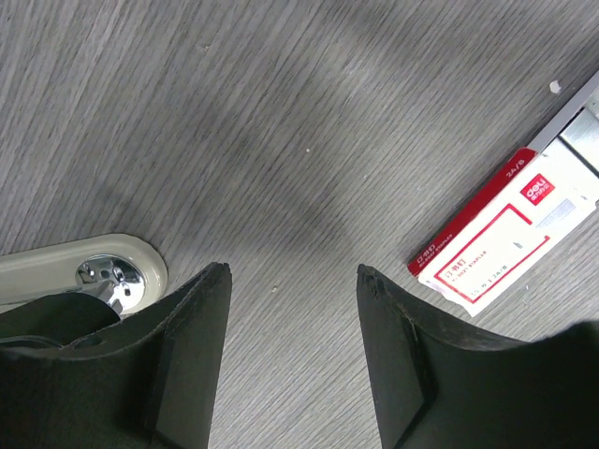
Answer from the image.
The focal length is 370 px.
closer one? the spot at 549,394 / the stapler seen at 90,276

the spot at 549,394

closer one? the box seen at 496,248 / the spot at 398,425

the spot at 398,425

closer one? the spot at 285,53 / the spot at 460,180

the spot at 285,53

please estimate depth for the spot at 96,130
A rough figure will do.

14 cm

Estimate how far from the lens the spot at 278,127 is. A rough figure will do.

14 cm

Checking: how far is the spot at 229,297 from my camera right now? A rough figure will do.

15 cm

